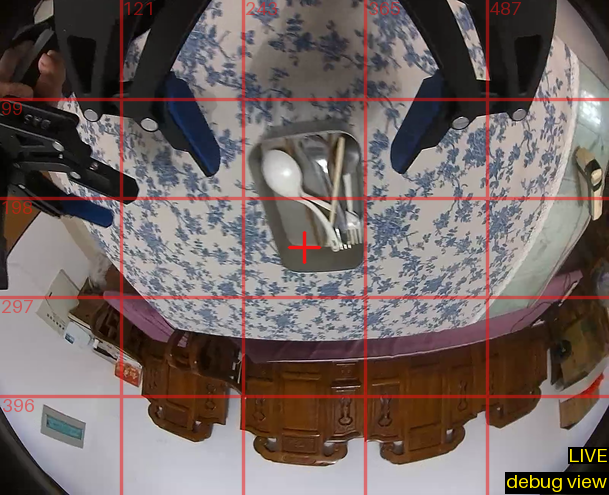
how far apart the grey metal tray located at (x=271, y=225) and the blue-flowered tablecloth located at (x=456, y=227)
30.5 cm
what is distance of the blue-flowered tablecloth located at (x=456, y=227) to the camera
34.1 cm
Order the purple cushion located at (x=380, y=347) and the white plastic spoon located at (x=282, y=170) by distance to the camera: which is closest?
the white plastic spoon
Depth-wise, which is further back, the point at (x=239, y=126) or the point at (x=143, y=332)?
the point at (x=143, y=332)
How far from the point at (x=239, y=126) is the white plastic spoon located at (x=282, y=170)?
8.3 cm
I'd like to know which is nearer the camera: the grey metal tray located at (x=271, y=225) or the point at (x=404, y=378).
the grey metal tray located at (x=271, y=225)
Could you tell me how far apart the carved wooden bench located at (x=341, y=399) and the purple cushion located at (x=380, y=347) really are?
39.4 cm
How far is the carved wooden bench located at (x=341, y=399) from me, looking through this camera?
103.8 cm
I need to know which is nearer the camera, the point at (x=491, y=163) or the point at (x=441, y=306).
the point at (x=491, y=163)
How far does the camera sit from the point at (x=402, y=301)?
49.9 cm
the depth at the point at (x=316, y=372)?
114.2 cm
